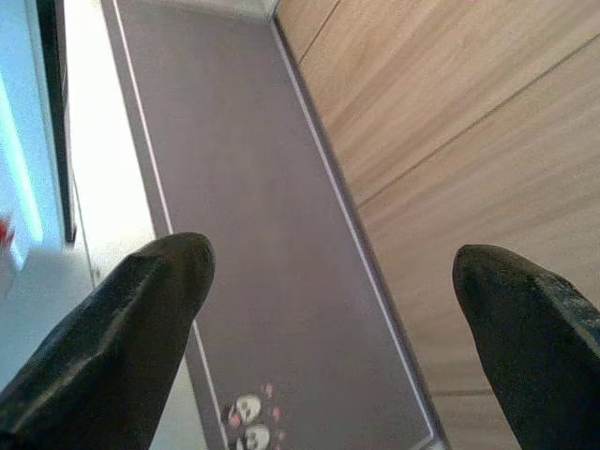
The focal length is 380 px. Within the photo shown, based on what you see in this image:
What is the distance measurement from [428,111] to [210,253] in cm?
69.3

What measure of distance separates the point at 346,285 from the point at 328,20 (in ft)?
2.05

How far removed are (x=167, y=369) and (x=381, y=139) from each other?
2.642ft

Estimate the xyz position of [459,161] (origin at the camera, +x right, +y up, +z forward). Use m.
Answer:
(0.280, 0.104, 0.665)

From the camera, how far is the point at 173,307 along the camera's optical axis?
0.250 feet

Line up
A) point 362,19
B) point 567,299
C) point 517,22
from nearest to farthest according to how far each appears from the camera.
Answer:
point 567,299 < point 517,22 < point 362,19

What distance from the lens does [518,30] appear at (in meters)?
0.54

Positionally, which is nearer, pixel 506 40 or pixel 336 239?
pixel 506 40

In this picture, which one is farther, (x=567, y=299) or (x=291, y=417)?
(x=291, y=417)

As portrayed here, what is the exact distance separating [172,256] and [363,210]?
85.9cm

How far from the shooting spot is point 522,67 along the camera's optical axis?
0.55m

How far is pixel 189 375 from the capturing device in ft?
2.06

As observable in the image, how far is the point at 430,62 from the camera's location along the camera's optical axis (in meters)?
0.68

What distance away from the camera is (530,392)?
0.07 metres

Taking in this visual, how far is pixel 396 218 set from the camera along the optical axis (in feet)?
2.73

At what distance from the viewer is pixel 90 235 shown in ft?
2.13

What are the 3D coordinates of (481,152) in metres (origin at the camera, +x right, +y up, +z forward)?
(0.301, 0.113, 0.628)

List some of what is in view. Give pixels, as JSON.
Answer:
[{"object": "grey mat", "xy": [252, 234]}]
